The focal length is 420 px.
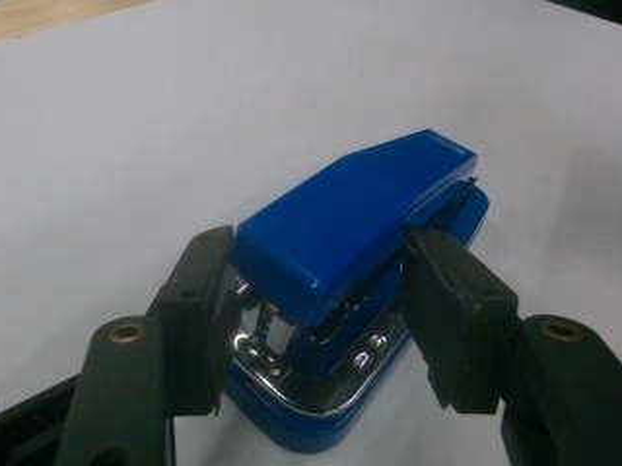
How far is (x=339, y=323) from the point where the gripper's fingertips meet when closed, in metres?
0.02

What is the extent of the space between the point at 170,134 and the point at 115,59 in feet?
0.24

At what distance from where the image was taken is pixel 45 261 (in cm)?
13.7

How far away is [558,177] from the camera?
226mm

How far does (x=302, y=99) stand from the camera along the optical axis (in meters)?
0.23

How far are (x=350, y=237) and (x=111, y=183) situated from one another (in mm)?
119

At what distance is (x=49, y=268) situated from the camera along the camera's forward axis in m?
0.14

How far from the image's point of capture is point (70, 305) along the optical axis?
0.423 ft

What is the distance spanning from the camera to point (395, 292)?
126mm

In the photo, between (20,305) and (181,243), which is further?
(181,243)

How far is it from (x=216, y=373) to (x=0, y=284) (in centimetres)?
10.0

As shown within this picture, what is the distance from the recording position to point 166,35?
0.25 meters

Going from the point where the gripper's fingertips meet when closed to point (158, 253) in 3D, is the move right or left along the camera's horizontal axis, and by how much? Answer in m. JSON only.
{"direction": "left", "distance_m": 0.056}

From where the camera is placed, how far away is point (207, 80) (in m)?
0.23

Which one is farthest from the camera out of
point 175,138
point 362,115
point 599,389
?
point 362,115

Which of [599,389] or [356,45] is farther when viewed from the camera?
[356,45]

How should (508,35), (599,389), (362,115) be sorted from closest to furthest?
(599,389)
(362,115)
(508,35)

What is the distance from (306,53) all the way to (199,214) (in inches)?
6.07

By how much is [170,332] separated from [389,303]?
3.06 inches

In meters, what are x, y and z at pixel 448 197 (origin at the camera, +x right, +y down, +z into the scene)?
(0.045, -0.012, 0.143)

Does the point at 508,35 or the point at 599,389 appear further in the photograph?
the point at 508,35

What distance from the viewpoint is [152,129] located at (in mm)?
192

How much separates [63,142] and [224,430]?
0.14m

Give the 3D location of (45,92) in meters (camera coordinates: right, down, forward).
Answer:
(-0.130, -0.069, 0.196)

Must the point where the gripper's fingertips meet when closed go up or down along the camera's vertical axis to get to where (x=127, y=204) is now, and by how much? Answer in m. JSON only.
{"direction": "up", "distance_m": 0.019}

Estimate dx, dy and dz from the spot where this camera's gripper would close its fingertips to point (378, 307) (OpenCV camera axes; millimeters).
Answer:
(19, 15, 16)

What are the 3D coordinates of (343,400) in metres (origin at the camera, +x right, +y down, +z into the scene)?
(0.008, 0.045, 0.113)
